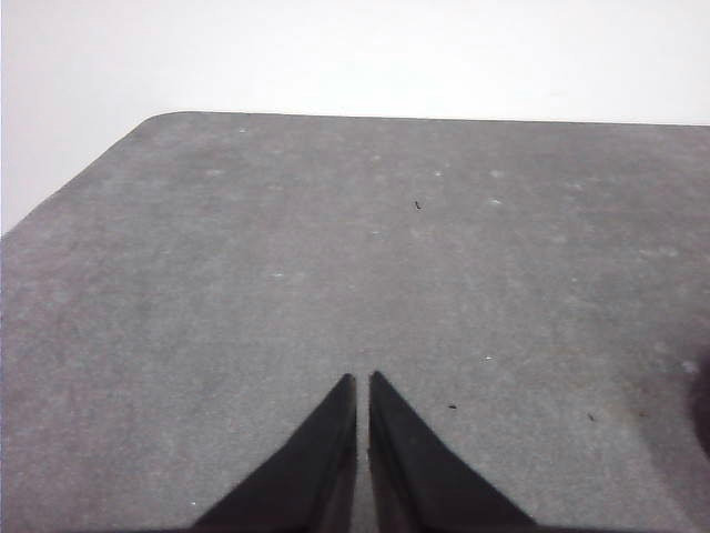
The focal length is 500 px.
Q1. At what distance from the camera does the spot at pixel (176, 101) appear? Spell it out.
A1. twenty-seven inches

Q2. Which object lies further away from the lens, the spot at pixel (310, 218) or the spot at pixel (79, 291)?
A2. the spot at pixel (310, 218)

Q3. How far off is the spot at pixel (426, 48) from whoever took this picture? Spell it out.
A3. twenty-six inches

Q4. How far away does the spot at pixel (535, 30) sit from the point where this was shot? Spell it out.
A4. twenty-five inches

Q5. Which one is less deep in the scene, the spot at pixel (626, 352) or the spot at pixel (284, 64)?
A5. the spot at pixel (626, 352)

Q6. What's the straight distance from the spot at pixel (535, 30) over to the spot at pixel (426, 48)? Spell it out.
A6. five inches

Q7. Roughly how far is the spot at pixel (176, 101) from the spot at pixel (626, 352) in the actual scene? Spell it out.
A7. twenty-five inches

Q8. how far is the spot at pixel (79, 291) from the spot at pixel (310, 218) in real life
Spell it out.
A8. eight inches

